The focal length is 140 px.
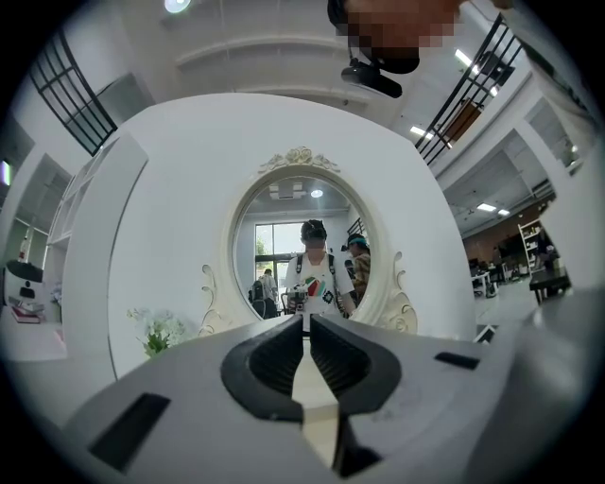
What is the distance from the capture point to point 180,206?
0.435 metres

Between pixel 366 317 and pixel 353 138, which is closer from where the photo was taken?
pixel 366 317

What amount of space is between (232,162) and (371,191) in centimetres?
57.1

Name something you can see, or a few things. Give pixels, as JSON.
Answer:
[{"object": "oval mirror", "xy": [302, 235]}]

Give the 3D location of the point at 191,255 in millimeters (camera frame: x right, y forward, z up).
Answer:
(-358, 379, -39)

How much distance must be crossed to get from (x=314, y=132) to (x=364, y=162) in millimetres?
288

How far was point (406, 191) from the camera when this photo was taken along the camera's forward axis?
558mm

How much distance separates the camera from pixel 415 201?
0.548 meters

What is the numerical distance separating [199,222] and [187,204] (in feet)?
0.384

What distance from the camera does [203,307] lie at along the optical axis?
337mm

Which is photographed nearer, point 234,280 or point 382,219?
point 234,280

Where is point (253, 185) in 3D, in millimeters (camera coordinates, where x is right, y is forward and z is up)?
(-181, 467, 205)

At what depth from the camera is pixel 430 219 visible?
0.534m

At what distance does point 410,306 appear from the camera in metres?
0.375

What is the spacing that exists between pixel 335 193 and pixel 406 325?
0.530m

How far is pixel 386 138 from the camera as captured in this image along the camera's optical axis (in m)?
0.732

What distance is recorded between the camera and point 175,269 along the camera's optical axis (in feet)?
1.200

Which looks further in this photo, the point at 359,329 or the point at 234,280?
the point at 234,280
